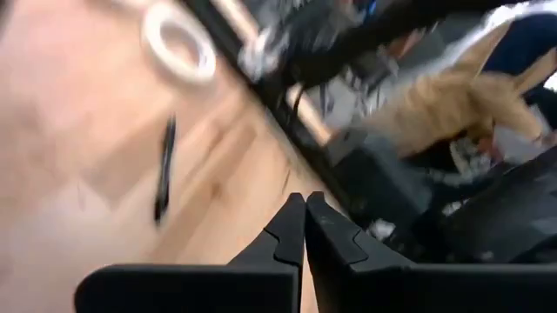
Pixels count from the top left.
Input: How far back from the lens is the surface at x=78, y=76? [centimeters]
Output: I'd say 29.7 centimeters.
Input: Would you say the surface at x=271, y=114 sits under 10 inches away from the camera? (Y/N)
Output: N
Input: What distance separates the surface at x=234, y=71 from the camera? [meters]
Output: 0.518 meters from the camera.
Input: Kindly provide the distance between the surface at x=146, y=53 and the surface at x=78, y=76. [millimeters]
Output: 102 millimeters
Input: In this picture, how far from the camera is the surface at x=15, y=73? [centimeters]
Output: It's about 25.4 centimeters away.
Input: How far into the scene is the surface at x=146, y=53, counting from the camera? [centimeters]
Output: About 37.7 centimeters.
